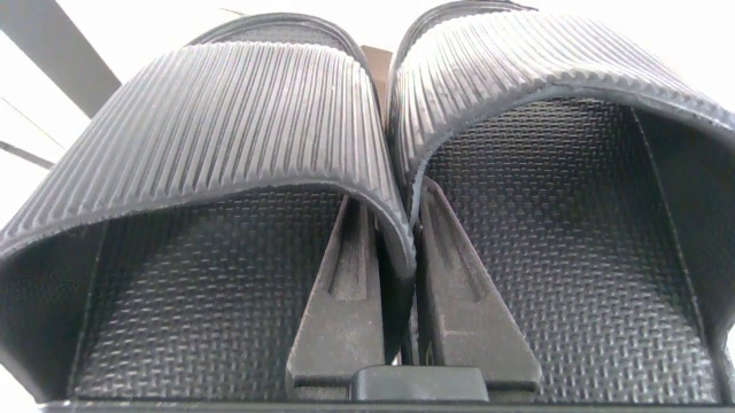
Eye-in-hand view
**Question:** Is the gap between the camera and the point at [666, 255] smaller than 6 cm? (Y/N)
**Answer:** N

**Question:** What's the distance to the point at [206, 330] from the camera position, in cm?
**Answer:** 11.4 cm

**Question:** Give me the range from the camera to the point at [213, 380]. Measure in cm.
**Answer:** 11.0 cm

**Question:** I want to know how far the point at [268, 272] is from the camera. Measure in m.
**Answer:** 0.125 m

